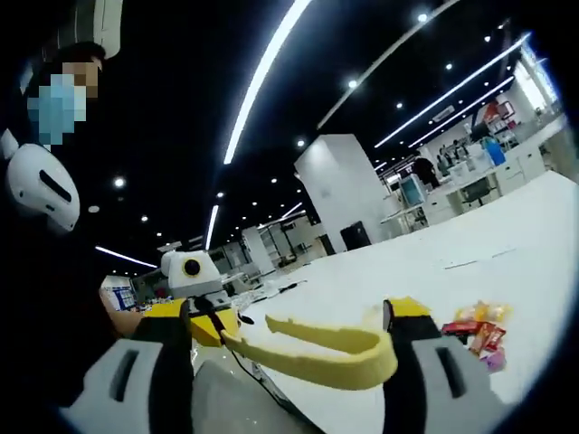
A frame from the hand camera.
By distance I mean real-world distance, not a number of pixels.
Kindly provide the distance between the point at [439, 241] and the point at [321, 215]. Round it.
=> Approx. 3.0 m.
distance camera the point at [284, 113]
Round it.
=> Approx. 2.5 m.
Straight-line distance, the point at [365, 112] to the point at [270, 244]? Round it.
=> Approx. 4.1 m.
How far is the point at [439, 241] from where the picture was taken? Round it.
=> Approx. 0.7 m.
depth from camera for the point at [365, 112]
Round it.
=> Approx. 3.1 m.
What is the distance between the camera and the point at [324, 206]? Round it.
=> Approx. 3.6 m.
